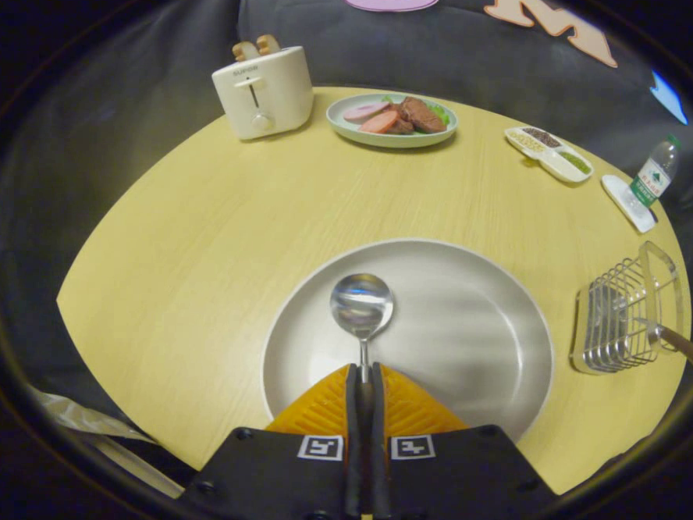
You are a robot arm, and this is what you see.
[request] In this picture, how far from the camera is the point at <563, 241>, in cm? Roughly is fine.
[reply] 22 cm
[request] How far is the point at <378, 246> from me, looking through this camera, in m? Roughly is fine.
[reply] 0.20 m
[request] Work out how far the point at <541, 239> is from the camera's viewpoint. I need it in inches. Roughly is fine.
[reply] 9 in
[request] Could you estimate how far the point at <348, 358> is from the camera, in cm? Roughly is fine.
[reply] 17 cm
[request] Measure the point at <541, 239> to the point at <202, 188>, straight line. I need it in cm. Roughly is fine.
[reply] 45 cm
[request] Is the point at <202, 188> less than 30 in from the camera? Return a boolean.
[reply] true
